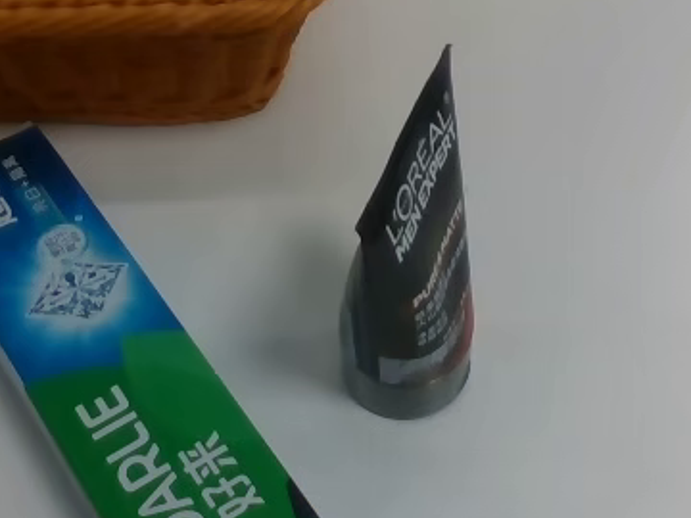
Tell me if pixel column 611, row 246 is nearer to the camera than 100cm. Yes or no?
Yes.
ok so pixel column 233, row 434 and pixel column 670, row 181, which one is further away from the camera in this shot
Depth comparison of pixel column 233, row 434 and pixel column 670, row 181: the farther is pixel column 670, row 181.
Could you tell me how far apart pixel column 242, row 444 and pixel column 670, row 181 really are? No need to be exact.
Between pixel column 242, row 444 and pixel column 670, row 181, the distance is 23cm.
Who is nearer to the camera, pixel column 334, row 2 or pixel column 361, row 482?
Of pixel column 334, row 2 and pixel column 361, row 482, the camera is closer to pixel column 361, row 482.
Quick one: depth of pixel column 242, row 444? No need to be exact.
Pixel column 242, row 444 sits 38cm from the camera.
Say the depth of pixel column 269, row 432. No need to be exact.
The z-distance from the camera to pixel column 269, row 432 is 42cm.
